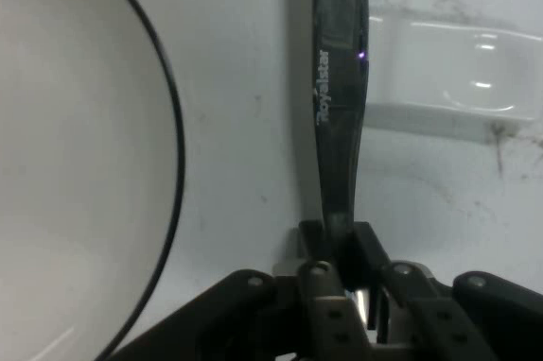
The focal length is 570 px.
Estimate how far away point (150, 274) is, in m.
0.214
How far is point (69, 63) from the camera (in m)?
0.217
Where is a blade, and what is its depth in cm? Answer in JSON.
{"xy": [340, 74], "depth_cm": 17.3}
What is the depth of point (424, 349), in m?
0.106
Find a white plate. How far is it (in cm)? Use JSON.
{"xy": [61, 150], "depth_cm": 21.6}
